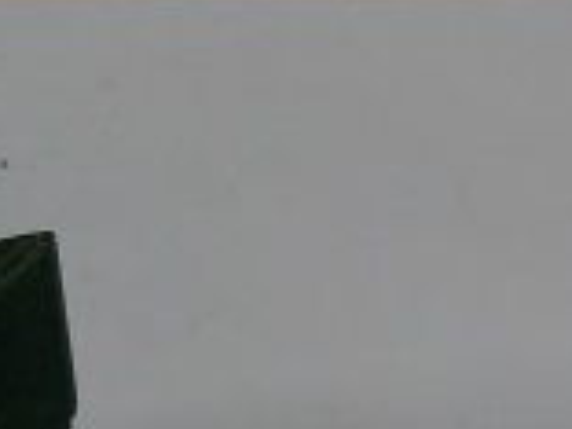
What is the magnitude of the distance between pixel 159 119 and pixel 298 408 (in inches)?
5.33

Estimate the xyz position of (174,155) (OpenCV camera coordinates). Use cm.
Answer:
(-4.0, -2.1, 30.5)

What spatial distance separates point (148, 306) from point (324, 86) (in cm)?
12.9

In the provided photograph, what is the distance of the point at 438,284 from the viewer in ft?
0.89

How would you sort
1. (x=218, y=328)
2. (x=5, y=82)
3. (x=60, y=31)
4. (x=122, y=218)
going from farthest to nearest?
1. (x=60, y=31)
2. (x=5, y=82)
3. (x=122, y=218)
4. (x=218, y=328)

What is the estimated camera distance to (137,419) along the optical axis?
23.2 centimetres

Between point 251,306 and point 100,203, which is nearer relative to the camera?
point 251,306

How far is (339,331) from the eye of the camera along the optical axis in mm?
255

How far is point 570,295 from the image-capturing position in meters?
0.27

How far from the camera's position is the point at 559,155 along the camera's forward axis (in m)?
0.32

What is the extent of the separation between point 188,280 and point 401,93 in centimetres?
13.1

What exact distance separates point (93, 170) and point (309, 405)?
120mm

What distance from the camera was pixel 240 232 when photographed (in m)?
0.28

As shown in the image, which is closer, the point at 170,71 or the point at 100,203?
the point at 100,203

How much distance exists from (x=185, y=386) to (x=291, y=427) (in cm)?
3.4

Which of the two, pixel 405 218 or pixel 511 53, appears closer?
pixel 405 218

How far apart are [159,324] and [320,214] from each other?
71 mm

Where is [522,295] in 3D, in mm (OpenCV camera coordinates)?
(82, 28, 268)

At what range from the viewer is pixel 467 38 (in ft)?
1.21

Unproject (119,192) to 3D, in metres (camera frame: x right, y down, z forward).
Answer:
(-0.057, -0.007, 0.291)

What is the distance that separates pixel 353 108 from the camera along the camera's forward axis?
1.085ft

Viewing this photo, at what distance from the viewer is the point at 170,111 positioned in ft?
1.05

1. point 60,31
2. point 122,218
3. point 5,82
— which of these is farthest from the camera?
point 60,31
